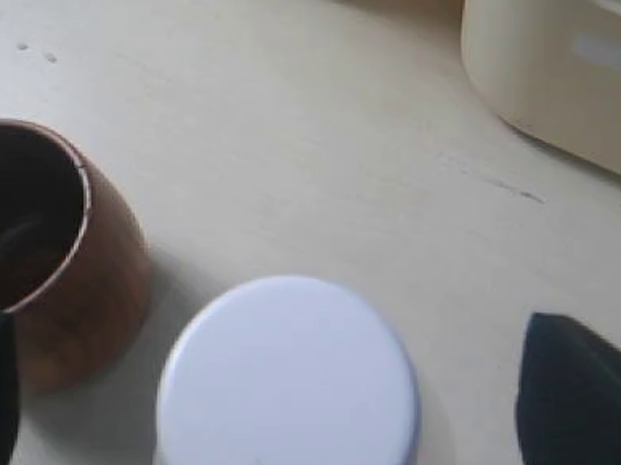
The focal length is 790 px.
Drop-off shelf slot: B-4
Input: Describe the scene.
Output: A pale, slightly marked surface holds a brown, open-topped cup on the left and a round white lid-like object near the bottom. Part of a cream-coloured object shows at the upper right. Dark gripper fingers show at the lower left and right edges.
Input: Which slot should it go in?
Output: Slot B-4
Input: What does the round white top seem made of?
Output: Smooth plastic, it seems
Input: Which has the lower depth value, the point at <231, 348> or the point at <610, 97>?
Output: The point at <231, 348>
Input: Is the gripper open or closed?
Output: The gripper is open.
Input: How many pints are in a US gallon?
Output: There are 8 US pints in a US gallon.
